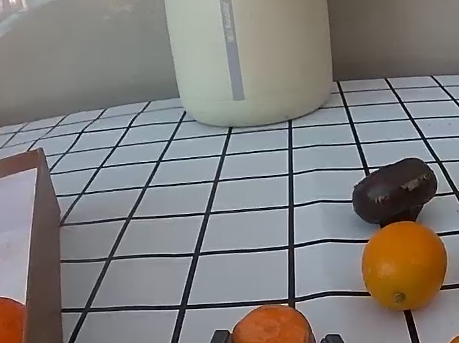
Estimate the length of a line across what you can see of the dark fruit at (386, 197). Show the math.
True span ≈ 4.2 cm
Edge pixels: (354, 210), (436, 179)
Span in pixels = √((436 − 354)² + (210 − 179)²) = 88 px
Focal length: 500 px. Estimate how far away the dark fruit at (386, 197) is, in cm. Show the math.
Distance = focal length × true span / span in pixels = 500 × 4.2 / 88 = 23.9 cm
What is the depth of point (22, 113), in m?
0.52
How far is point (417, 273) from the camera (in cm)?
17.7
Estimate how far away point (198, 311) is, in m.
0.20
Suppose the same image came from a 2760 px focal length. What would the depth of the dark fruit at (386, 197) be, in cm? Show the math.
Distance = focal length × true span / span in pixels = 2760 × 4.2 / 88 = 131.7 cm
